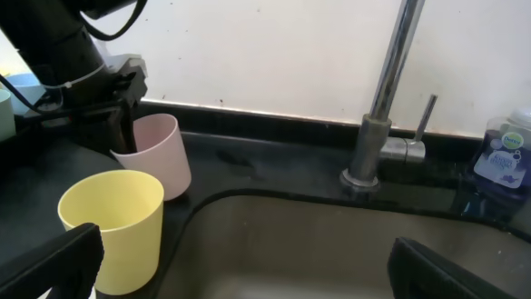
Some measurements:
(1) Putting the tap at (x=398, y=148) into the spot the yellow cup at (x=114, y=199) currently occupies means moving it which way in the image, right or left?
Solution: left
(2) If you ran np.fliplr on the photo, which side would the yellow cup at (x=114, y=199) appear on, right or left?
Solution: right
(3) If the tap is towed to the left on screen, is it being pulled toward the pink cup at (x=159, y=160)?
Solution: yes
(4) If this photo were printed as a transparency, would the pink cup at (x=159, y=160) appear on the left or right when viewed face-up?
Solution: left
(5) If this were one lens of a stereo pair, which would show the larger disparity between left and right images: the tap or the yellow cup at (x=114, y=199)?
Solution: the yellow cup
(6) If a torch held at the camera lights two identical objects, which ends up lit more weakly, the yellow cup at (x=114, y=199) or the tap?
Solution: the tap
